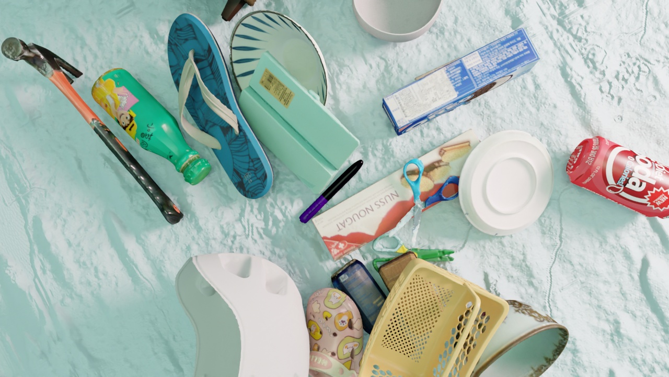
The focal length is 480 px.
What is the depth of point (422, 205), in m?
0.679
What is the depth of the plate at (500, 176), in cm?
69.1
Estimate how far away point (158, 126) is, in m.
0.703
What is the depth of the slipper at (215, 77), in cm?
71.3
